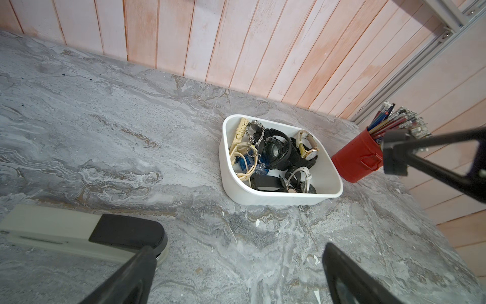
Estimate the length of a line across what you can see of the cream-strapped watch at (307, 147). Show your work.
Actual size ≈ 6.6 cm
Endpoints: (300, 130), (312, 158)
Size in pixels = sqrt((312 - 300)^2 + (158 - 130)^2) = 30 px
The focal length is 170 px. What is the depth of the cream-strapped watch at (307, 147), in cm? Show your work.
Depth = focal length * actual size / size in pixels = 170 * 6.6 / 30 = 37.4 cm
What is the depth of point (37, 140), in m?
0.233
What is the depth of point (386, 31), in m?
0.503
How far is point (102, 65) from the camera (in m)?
0.358
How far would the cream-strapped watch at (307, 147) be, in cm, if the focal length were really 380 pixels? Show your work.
Depth = focal length * actual size / size in pixels = 380 * 6.6 / 30 = 83.6 cm
